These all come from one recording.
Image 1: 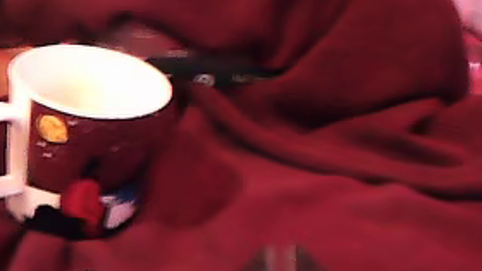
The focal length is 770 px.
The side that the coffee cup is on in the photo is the left.
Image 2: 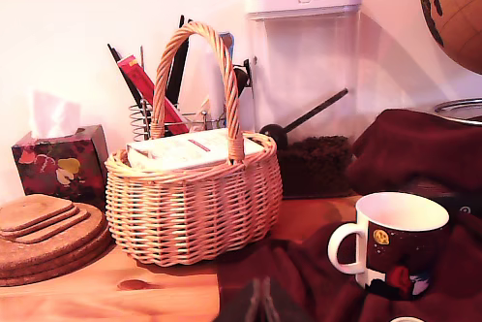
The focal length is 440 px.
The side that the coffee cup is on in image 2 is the right.
